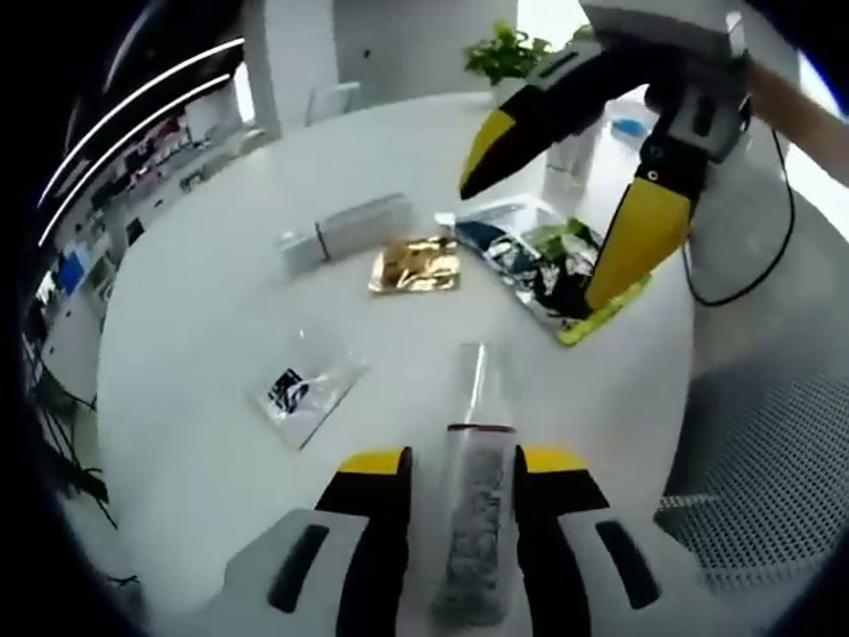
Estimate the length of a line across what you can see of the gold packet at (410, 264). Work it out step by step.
Real size ≈ 6.3 cm
Edge pixels: (373, 267), (458, 262)
Size in pixels = √((458 - 373)² + (267 - 262)²) = 85 px
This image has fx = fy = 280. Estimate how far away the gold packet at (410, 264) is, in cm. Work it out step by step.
Depth = focal length · real size / size in pixels = 280 · 6.3 / 85 = 20.8 cm
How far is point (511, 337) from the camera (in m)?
0.163
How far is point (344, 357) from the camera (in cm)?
15.5
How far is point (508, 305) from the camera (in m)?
0.178
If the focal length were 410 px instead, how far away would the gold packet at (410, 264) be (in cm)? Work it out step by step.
Depth = focal length · real size / size in pixels = 410 · 6.3 / 85 = 30.4 cm
